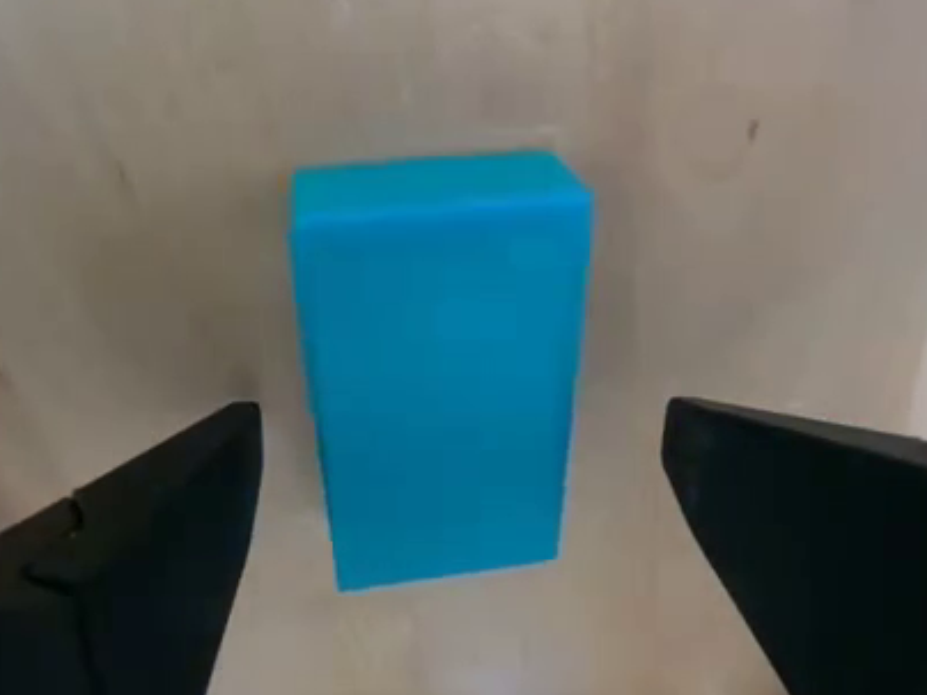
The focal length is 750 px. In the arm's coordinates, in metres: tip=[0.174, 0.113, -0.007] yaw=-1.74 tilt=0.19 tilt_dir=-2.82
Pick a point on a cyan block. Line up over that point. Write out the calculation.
Cyan block: at (439, 368)
Going straight down, the gripper lands at: (476, 435)
Error right in the image ≈ -0.006 m
Error up in the image ≈ 0.018 m
Image right, in the arm's axes = (cos(yaw), sin(yaw)) = (cos(-1.74), sin(-1.74)) = (-0.168, -0.986)
Image up, in the arm's axes = (-sin(yaw), cos(yaw)) = (0.986, -0.168)
Move = error right × image right + error up × image up = -0.006 × (-0.168, -0.986) + 0.018 × (0.986, -0.168) = (0.019, 0.003) m
New position = tip + move = (0.174, 0.113) + (0.019, 0.003) = (0.193, 0.116) m
Length of the move = √(0.019² + 0.003²) = 0.019 m
Lined up already (within 0.02 m)? 0.019 < 0.02, so yes
